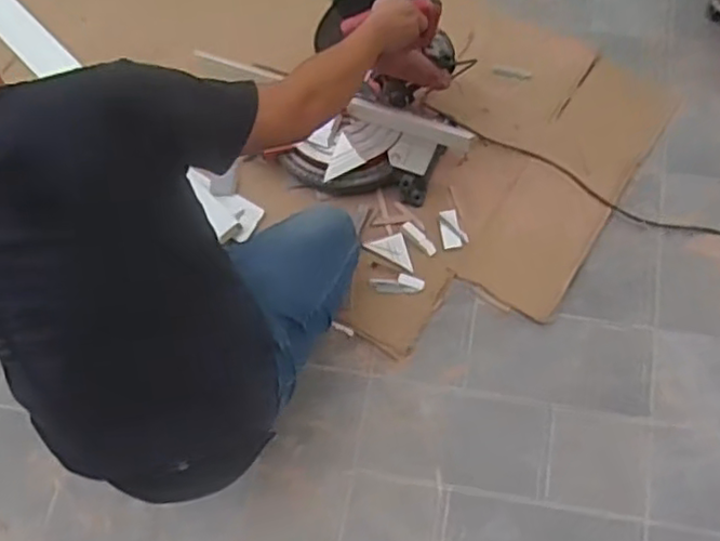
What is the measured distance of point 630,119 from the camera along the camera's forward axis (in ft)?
5.269

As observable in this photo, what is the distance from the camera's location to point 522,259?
1.544m

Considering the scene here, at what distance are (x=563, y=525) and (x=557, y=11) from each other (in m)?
1.192

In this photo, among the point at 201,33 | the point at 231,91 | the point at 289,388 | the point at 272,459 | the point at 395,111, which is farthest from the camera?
the point at 201,33

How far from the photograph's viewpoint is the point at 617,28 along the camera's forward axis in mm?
1674

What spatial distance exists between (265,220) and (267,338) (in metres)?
0.551

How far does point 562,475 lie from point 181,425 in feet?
2.524

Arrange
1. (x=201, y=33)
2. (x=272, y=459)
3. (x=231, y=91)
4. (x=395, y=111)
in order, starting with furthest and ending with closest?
(x=201, y=33)
(x=395, y=111)
(x=272, y=459)
(x=231, y=91)

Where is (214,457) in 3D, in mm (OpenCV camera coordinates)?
(-245, 316, 1219)

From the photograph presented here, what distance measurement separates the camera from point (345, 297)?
5.162 feet

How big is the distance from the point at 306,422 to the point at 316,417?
0.022m

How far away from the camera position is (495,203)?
1.584m

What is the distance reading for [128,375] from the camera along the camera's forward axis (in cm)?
109.8

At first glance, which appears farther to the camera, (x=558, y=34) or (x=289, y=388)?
(x=558, y=34)

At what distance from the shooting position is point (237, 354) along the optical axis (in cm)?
116.6

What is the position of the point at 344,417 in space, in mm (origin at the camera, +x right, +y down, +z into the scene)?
(-31, 294, 1429)

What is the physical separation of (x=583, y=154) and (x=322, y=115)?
71.4 cm

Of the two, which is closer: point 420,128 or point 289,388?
point 289,388

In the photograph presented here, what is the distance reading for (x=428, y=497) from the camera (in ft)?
4.707

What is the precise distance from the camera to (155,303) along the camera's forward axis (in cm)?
108.8

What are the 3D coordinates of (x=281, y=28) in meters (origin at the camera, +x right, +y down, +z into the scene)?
(-0.206, -0.639, 1.917)

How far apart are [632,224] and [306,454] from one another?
2.782 ft

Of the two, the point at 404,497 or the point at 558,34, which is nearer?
the point at 404,497
